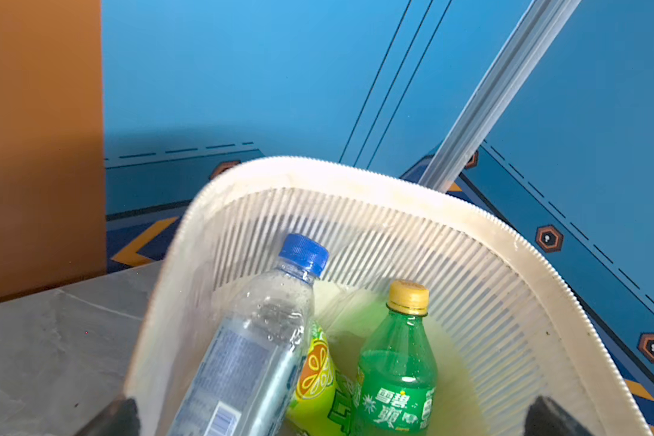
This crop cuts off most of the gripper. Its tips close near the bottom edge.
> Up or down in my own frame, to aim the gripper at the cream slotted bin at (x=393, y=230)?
down
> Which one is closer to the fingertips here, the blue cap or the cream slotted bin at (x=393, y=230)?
the blue cap
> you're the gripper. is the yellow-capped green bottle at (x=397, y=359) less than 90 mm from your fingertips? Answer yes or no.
no
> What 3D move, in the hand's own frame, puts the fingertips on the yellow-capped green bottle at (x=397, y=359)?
right: 50 mm; down: 146 mm; forward: 150 mm
